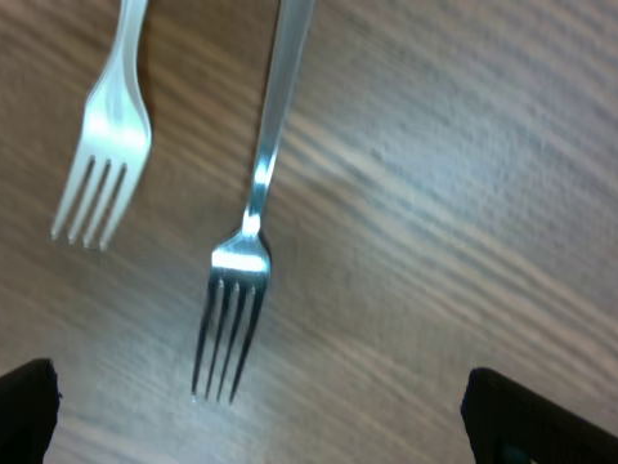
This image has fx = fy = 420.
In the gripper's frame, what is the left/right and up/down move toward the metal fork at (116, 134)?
55 millimeters left, 36 millimeters up.
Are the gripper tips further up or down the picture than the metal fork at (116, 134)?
Down.
